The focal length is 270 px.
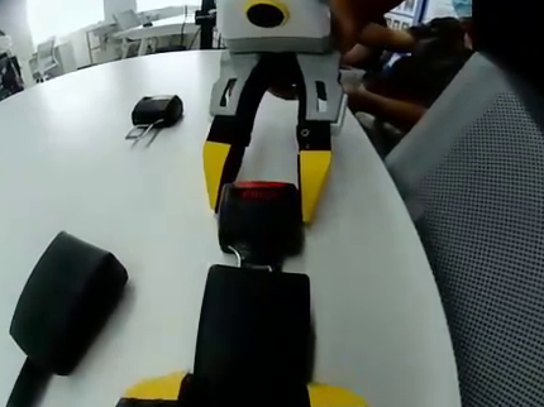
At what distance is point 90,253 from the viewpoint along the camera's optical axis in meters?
0.119

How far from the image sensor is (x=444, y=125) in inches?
8.69

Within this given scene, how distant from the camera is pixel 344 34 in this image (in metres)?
0.194

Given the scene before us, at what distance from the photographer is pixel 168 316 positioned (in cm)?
12.8

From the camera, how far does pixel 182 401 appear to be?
0.230ft

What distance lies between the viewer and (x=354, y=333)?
13.7 cm

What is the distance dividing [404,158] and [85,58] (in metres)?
5.281

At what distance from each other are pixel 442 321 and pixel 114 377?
21.0 cm

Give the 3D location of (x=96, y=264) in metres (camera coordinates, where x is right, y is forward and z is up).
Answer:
(-0.092, 0.116, -0.029)

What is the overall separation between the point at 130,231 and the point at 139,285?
0.143ft

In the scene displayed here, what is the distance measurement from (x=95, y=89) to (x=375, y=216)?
0.484 meters

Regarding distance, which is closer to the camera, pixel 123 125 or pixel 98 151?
pixel 98 151

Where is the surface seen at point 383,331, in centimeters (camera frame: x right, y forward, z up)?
(7.1, 13.9, -7.4)

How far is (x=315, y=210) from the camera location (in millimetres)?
202

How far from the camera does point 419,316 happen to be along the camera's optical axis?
0.149m

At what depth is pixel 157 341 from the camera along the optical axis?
11.7 centimetres

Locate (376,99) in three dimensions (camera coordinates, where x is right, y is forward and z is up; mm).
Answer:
(250, 574, 256)

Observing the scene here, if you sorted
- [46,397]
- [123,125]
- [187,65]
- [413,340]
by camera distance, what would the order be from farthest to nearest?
[187,65] → [123,125] → [413,340] → [46,397]

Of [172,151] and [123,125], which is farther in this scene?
[123,125]

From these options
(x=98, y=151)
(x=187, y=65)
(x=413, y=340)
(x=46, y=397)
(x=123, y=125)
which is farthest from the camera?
(x=187, y=65)

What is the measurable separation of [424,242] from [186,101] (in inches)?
12.46

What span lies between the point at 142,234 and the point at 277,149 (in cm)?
14.7

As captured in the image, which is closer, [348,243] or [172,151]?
[348,243]
